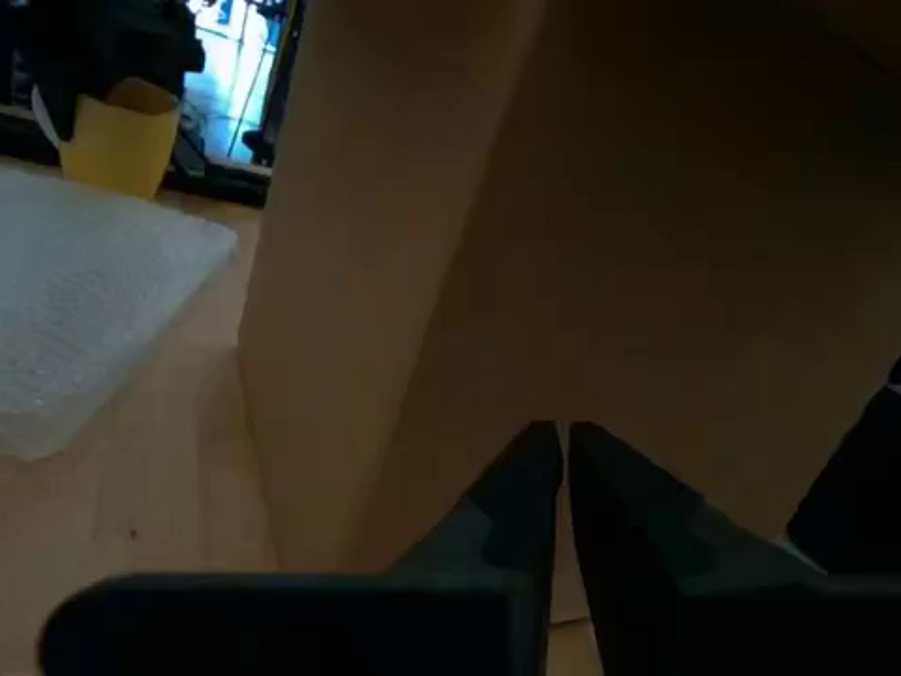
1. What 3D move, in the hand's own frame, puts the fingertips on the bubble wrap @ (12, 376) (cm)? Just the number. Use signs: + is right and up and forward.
[-27.8, -7.9, 20.6]
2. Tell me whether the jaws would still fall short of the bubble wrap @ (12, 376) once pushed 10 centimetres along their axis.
Yep
